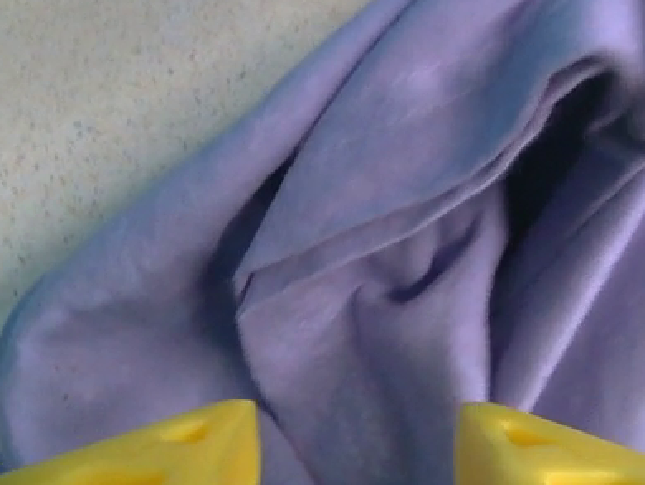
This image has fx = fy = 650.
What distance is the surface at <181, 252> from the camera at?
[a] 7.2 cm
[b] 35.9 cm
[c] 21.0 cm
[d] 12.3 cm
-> [d] 12.3 cm
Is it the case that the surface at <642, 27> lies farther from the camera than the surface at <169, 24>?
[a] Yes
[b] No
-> [b] No
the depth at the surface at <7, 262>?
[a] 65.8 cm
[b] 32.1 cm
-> [b] 32.1 cm
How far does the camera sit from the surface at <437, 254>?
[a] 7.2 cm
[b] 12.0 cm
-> [b] 12.0 cm
